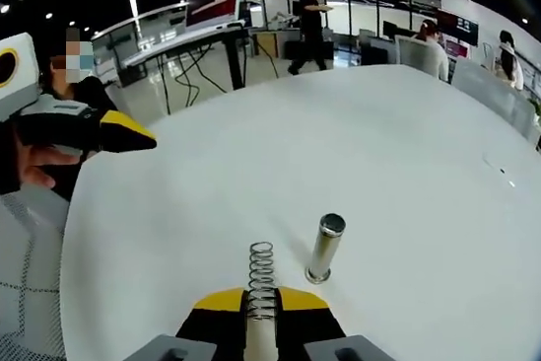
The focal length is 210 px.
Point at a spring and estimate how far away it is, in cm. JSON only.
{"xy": [261, 303], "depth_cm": 11.2}
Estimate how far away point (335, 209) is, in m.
0.16
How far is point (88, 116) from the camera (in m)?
0.11
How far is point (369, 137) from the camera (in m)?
0.22
